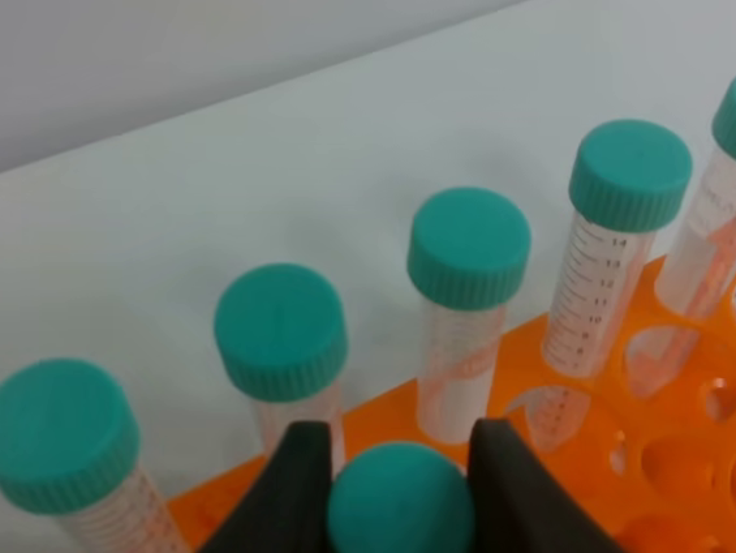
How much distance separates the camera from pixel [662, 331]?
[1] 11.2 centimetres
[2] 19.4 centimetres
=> 2
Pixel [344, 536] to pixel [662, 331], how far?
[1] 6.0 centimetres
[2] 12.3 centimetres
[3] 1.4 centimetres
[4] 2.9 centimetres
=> 2
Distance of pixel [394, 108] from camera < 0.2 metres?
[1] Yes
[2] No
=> 2
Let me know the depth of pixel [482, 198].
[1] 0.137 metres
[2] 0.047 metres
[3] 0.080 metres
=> 1
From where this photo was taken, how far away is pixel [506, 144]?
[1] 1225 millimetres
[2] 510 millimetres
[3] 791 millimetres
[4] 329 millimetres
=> 4
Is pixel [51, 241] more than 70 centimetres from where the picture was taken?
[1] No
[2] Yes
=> 1
